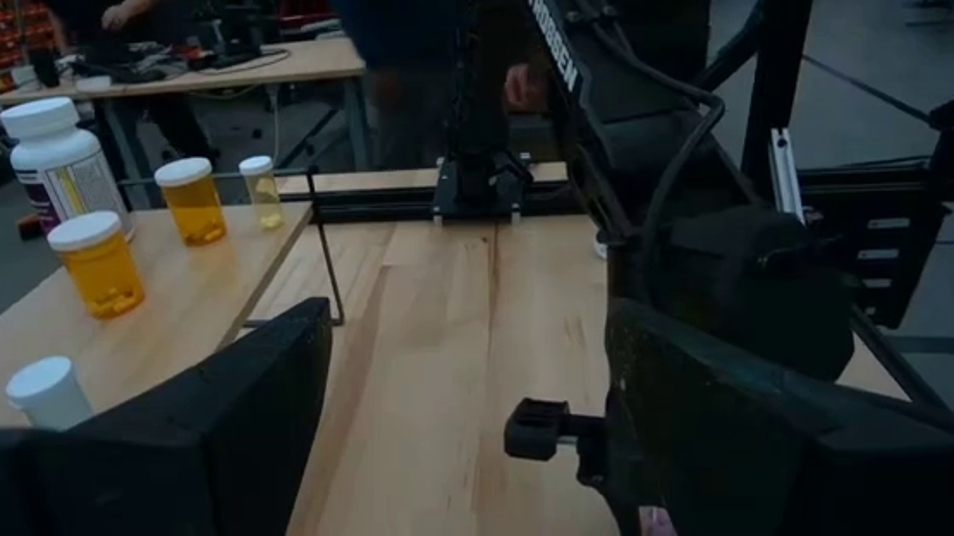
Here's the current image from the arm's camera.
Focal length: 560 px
With sorted(objs, key=lambda o: o.x), would the small yellow vial at (86, 241) appear before or after a detection at the image's centre column? before
If you covered the half of the photo that does show the small yellow vial at (86, 241), which half would stay visible, right or left? right
